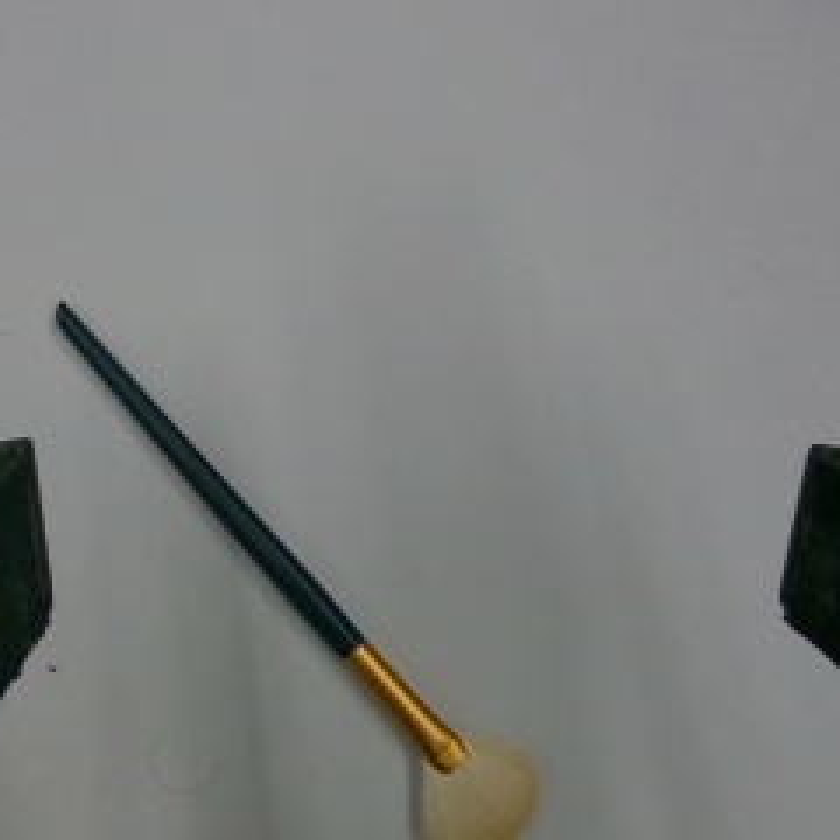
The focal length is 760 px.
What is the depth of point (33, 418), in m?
0.178
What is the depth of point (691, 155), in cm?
24.9
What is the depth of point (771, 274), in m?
0.242
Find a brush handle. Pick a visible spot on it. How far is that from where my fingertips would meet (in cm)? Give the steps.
Where the fingertips would meet: at (409, 463), depth ≈ 11.2 cm
Brush handle: at (250, 530), depth ≈ 17.8 cm
Forward = object depth - fingertip depth = 17.8 - 11.2 = 6.6 cm
Right of the fingertips ≈ -3.2 cm
Down from the fingertips ≈ 1.9 cm
Total distance = √(forward² + right² + down²) = √(6.6² + (-3.2)² + 1.9²) = 7.6 cm
